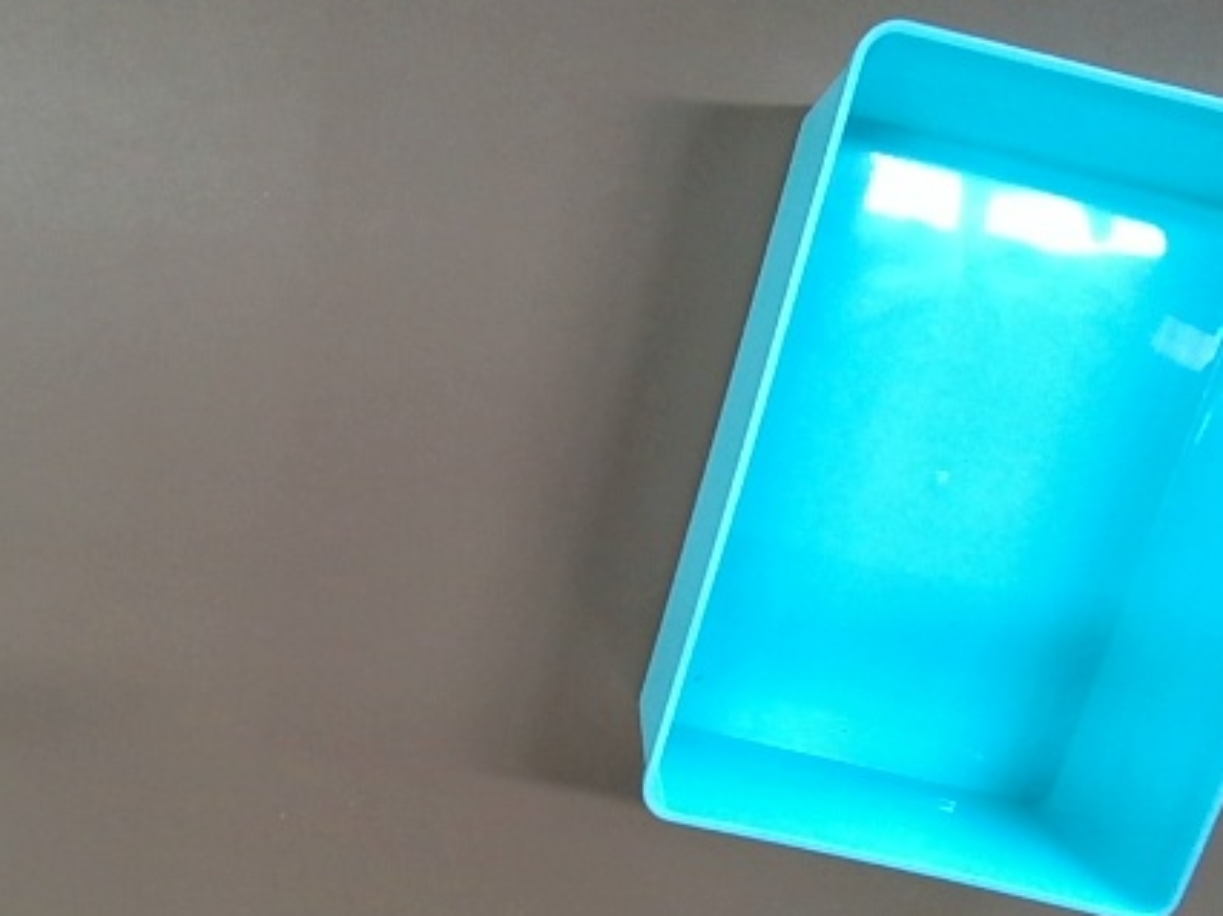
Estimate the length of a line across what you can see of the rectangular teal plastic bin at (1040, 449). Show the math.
True size: about 31.7 cm
Opposite edges: (924, 871), (1144, 80)
Size in the image = sqrt((1144 - 924)^2 + (871 - 80)^2) = 821 px
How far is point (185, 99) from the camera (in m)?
0.503
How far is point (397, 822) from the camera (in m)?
0.588
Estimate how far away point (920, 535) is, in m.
0.541
